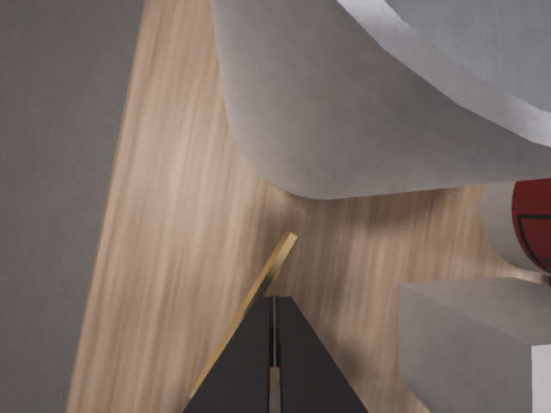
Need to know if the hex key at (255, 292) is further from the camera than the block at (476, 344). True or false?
True.
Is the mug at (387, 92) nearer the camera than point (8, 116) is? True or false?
True.
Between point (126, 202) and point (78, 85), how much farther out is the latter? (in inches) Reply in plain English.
From the camera, point (78, 85) is more distant than point (126, 202) by 24.7 inches.
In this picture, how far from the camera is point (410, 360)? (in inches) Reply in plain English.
Point (410, 360) appears at a camera distance of 4.5 inches.
